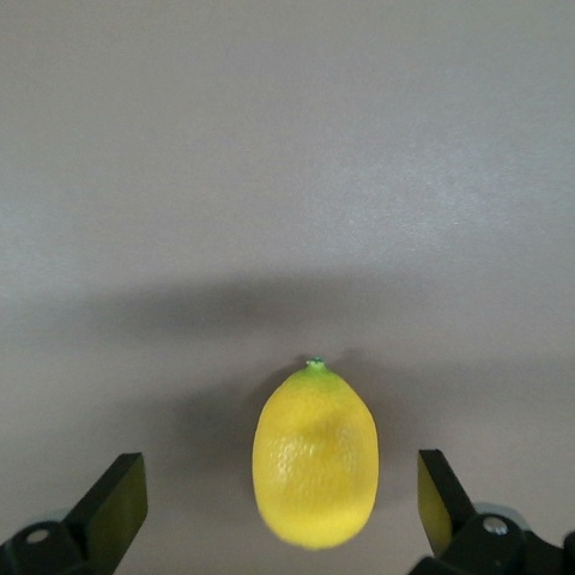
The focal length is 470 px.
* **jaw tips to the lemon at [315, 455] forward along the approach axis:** 0.035 meters
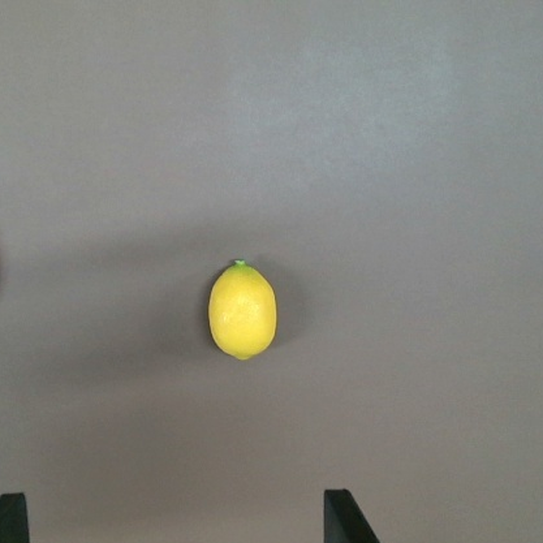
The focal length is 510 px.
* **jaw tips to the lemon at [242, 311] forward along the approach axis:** 0.280 meters
